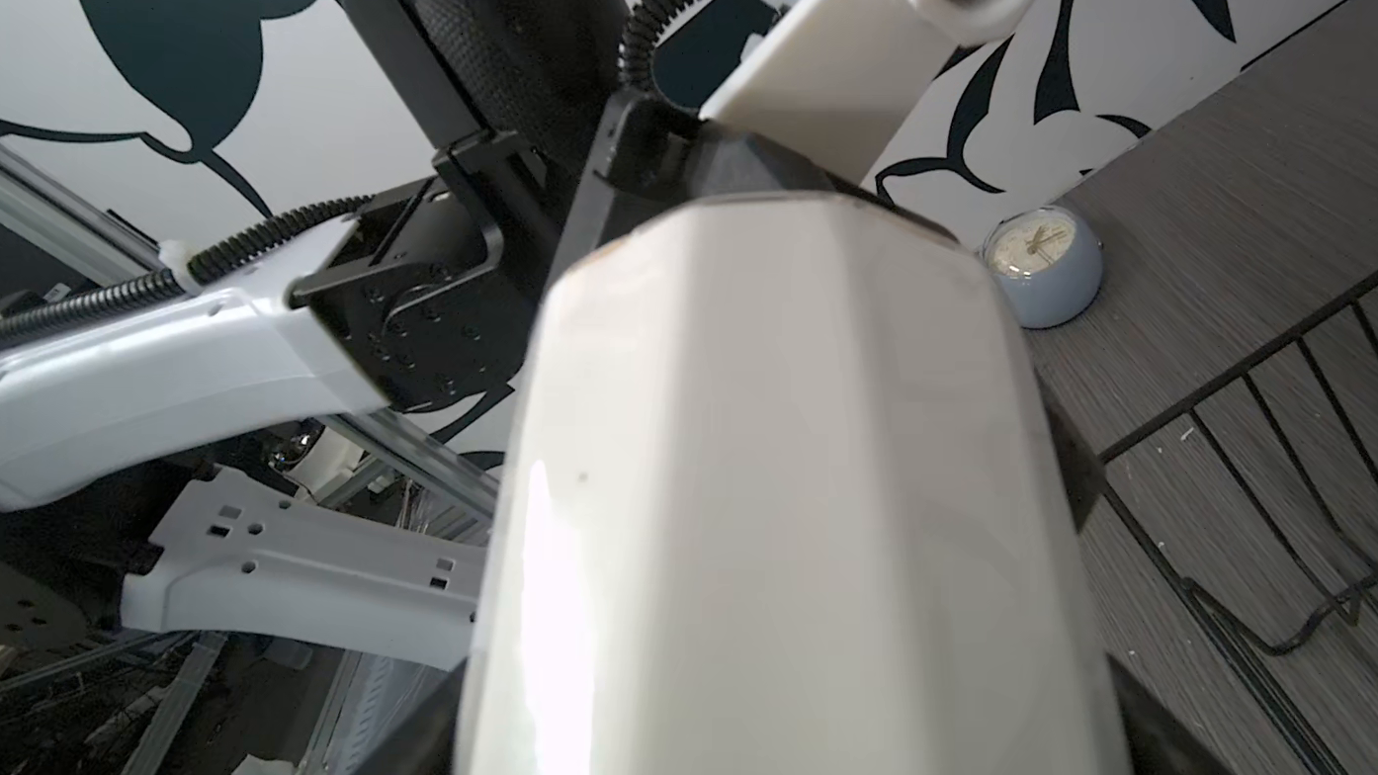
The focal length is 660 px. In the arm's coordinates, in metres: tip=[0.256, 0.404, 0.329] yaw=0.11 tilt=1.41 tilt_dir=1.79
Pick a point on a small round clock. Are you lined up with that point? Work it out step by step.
Small round clock: at (1042, 256)
Where the gripper would land if it went straight down: (777, 684)
Offset right in the image ≈ 0.067 m
Offset up in the image ≈ 0.359 m
Image right, in the arm's axes = (cos(yaw), sin(yaw)) = (cos(0.11), sin(0.11)) = (0.994, 0.110)
Image up, in the arm's axes = (-sin(yaw), cos(yaw)) = (-0.110, 0.994)
Move = offset right · image right + offset up · image up = 0.067 · (0.994, 0.110) + 0.359 · (-0.110, 0.994) = (0.027, 0.364) m
New position = tip + move = (0.256, 0.404) + (0.027, 0.364) = (0.283, 0.768) m
Length of the move = √(0.027² + 0.364²) = 0.365 m
Lined up (within 0.02 m)? 0.365 ≥ 0.02, so no
